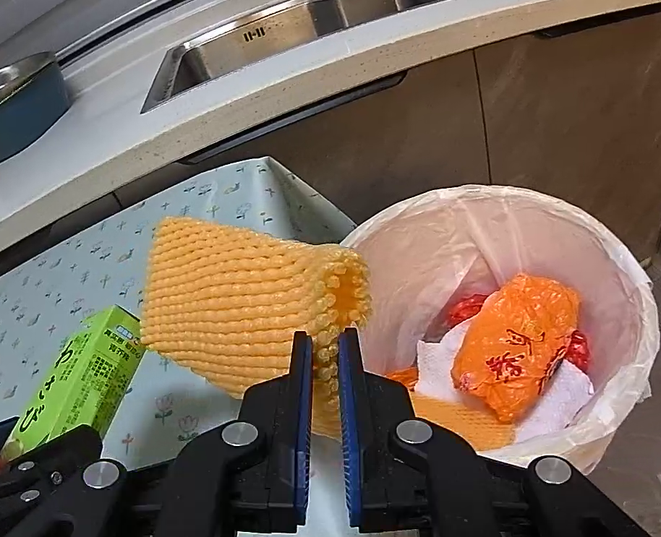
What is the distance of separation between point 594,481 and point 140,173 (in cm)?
99.5

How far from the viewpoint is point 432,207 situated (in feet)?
1.258

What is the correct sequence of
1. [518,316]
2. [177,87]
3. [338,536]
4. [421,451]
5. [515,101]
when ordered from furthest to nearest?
[177,87] > [515,101] > [518,316] > [338,536] > [421,451]

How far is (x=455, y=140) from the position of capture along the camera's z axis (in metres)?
0.604

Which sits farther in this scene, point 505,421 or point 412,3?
point 412,3

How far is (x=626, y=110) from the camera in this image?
2.095 ft

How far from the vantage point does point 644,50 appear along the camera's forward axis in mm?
565

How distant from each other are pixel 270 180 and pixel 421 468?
0.425 m

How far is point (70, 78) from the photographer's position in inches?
34.80

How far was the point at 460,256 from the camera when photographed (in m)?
0.420

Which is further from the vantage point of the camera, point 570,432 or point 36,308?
point 36,308

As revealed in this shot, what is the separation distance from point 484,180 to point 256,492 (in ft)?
2.203

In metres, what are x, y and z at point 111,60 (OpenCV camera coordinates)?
(-0.523, -0.485, 0.889)

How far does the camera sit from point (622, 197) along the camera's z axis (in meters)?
0.785

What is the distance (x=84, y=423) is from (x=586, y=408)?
12.10 inches

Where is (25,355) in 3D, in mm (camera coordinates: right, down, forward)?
(-314, 97, 382)

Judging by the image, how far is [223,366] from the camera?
0.526 feet

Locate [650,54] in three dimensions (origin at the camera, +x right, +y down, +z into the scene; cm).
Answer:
(56.6, -36.2, 57.1)

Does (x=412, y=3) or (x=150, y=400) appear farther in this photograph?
(x=412, y=3)

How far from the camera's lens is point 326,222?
0.578 m

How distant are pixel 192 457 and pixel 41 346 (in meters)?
0.415

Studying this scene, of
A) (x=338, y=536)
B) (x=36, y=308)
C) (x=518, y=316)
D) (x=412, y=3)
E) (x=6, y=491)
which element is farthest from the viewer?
(x=412, y=3)

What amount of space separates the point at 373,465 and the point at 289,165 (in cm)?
52.7
